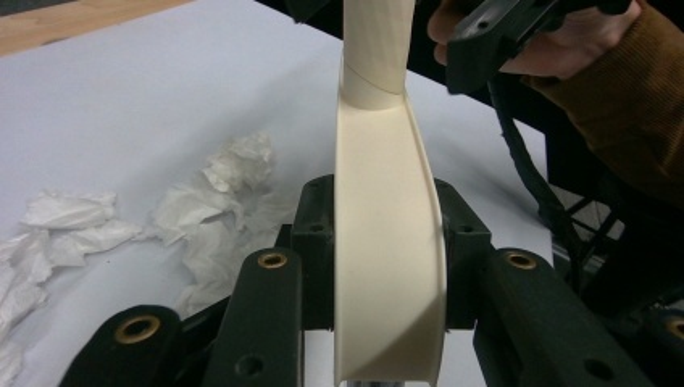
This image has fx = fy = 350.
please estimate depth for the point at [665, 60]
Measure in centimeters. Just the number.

20.1

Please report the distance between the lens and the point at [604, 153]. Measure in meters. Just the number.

0.254

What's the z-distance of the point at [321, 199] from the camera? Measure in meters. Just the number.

0.094

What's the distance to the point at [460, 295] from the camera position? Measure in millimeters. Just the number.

80

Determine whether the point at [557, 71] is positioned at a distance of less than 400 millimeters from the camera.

Yes.

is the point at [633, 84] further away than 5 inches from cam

Yes.

